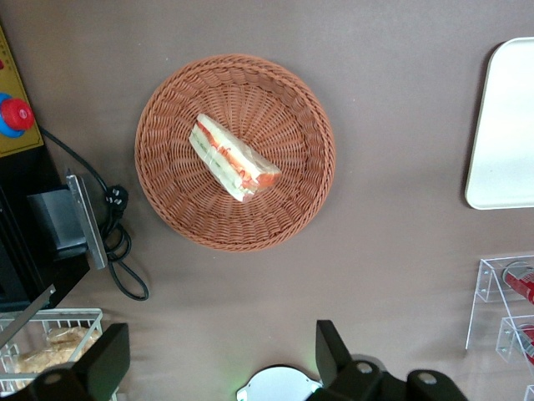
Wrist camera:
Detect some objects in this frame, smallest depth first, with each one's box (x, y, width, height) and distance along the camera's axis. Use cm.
- red emergency stop button: [0, 98, 34, 32], 42.0 cm
- wrapped sandwich: [189, 114, 92, 88], 42.6 cm
- round wicker basket: [135, 54, 200, 197], 47.5 cm
- white tray: [466, 38, 68, 172], 51.7 cm
- packaged bread: [12, 327, 88, 46], 58.8 cm
- clear acrylic rack: [466, 256, 68, 145], 61.5 cm
- white wire basket: [0, 308, 103, 88], 61.9 cm

